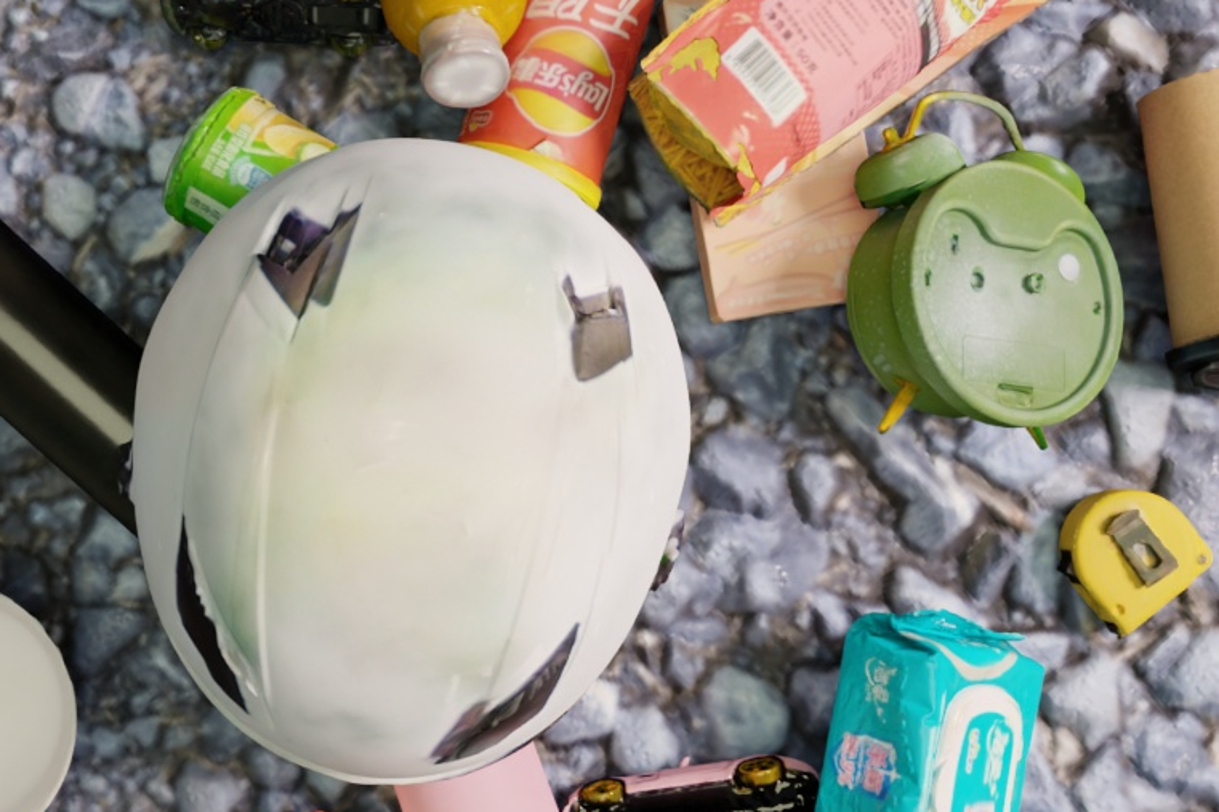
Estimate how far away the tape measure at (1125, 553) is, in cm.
67.1
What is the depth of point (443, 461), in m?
0.48
